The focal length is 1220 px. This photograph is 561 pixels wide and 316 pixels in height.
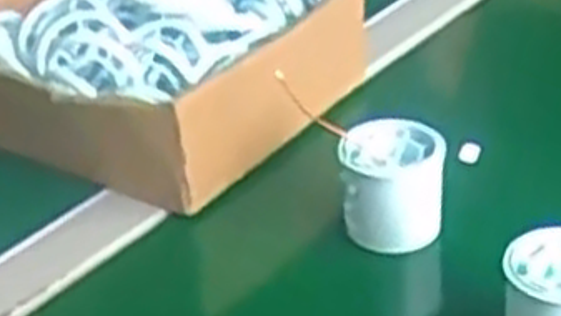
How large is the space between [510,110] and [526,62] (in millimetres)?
87

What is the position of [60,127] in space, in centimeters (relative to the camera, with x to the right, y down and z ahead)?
(-12.1, -1.7, 69.3)

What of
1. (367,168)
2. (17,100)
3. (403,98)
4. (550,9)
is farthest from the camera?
(403,98)

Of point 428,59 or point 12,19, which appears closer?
point 12,19

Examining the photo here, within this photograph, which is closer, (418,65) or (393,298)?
(393,298)

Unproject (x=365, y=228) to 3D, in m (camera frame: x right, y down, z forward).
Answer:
(0.045, 0.037, 0.644)

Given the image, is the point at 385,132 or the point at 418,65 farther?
the point at 418,65

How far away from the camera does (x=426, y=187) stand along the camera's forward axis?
62.9 centimetres

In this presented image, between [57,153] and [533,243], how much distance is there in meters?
0.290

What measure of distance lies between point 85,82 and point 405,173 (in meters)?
0.185

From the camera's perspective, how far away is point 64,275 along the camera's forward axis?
25.26 inches

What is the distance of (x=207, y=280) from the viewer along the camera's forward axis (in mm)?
674

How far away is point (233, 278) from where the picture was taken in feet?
2.223

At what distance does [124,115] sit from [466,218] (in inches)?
30.15

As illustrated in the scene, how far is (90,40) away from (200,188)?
10.9cm

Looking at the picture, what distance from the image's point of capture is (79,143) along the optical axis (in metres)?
0.692

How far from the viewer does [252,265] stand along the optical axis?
682mm

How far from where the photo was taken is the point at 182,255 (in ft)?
2.218

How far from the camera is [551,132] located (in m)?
1.236

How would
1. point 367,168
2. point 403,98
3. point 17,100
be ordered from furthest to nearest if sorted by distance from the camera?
point 403,98 → point 17,100 → point 367,168

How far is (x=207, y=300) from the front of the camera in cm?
66.9

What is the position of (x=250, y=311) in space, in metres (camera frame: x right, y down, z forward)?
(-0.016, 0.084, 0.672)

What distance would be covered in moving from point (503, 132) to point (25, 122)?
658 mm
